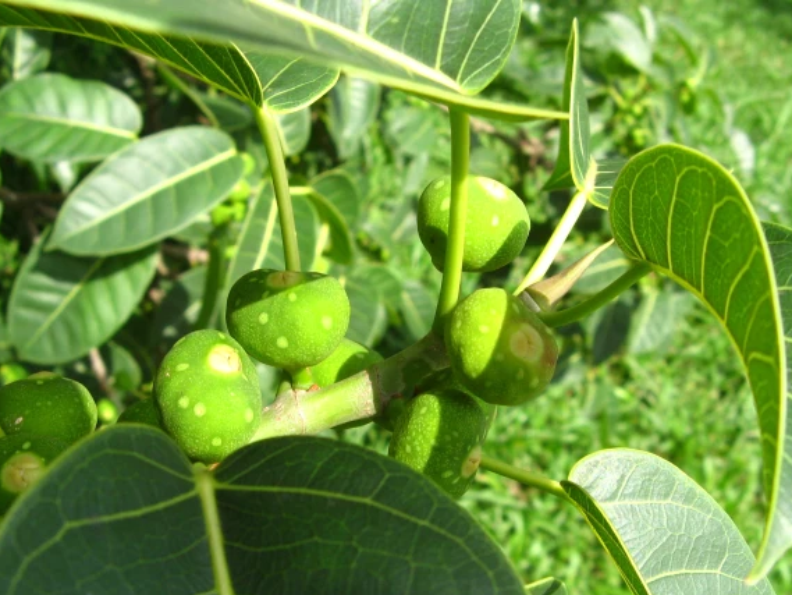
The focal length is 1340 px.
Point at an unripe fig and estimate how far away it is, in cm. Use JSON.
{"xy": [208, 396], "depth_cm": 19.2}
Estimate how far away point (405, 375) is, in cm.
20.6
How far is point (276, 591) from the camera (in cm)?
16.5
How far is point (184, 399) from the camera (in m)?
0.19
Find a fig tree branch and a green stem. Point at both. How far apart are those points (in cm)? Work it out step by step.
Fig tree branch: pixel (352, 393), depth ~ 20.7 cm
Green stem: pixel (455, 213), depth ~ 19.7 cm
Difference across the image ~ 3.1 cm
Depth difference = 20.7 - 19.7 = 1.0 cm
Straight-line distance = sqrt(difference across the image**2 + depth difference**2) = sqrt(3.1**2 + 1.0**2) = 3.3 cm
